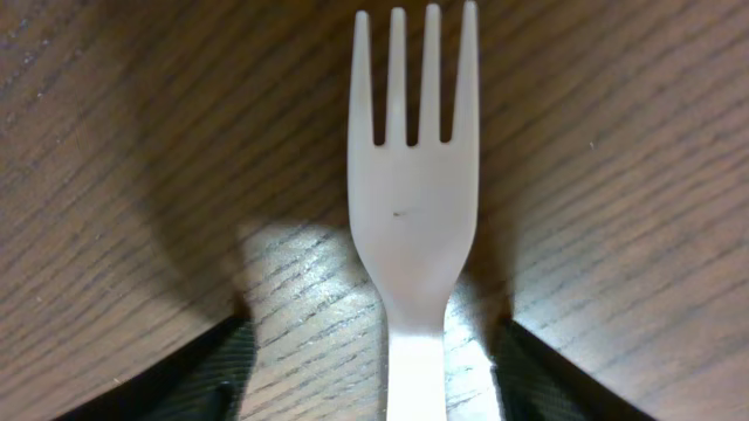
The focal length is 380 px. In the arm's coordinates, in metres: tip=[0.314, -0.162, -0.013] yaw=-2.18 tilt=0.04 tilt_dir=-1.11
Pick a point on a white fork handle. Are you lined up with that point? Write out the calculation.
White fork handle: at (417, 352)
Spot straight below the gripper: (370, 342)
Gap right in the image ~ 0.011 m
Gap up in the image ~ 0.003 m
Image right, in the arm's axes = (cos(yaw), sin(yaw)) = (cos(-2.18), sin(-2.18)) = (-0.572, -0.820)
Image up, in the arm's axes = (-sin(yaw), cos(yaw)) = (0.820, -0.572)
Move = gap right * image right + gap up * image up = 0.011 * (-0.572, -0.820) + 0.003 * (0.820, -0.572) = (-0.004, -0.011) m
New position = tip + move = (0.314, -0.162) + (-0.004, -0.011) = (0.310, -0.173) m
Length of the move = sqrt((-0.004)**2 + (-0.011)**2) = 0.012 m
Lined up (within 0.02 m)? 0.012 < 0.02, so yes
